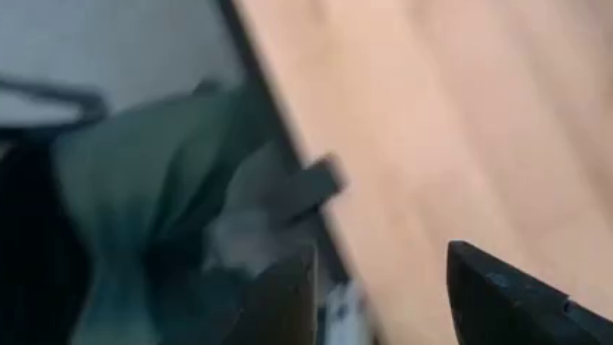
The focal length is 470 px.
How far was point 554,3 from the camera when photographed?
23.7 cm

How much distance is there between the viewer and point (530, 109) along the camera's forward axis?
0.801 feet

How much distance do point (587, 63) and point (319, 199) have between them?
6.85 inches

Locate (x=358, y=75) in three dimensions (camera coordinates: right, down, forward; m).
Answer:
(0.034, -0.062, 0.296)

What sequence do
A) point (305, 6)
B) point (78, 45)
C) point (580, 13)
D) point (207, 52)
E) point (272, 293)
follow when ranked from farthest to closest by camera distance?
point (78, 45)
point (207, 52)
point (305, 6)
point (580, 13)
point (272, 293)

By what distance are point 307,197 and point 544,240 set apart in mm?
146

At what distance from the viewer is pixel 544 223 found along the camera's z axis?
0.241 meters

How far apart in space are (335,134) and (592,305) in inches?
6.98

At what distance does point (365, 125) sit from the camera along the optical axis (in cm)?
29.4

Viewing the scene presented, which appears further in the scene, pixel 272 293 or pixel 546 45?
pixel 546 45

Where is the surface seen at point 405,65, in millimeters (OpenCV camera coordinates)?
(61, -65, 279)

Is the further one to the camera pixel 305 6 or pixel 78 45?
pixel 78 45

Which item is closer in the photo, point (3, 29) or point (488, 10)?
point (488, 10)

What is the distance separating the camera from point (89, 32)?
1.775m

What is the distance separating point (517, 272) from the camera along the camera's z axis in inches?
3.31

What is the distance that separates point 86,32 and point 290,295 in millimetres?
1962

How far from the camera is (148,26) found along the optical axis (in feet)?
5.301

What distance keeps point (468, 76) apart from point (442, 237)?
0.310ft

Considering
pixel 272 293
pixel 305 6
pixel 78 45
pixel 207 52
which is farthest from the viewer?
pixel 78 45

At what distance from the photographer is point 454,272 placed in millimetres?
101

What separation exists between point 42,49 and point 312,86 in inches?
77.54

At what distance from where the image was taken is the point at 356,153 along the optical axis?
11.70 inches

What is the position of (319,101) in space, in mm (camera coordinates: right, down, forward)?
(9, -47, 310)
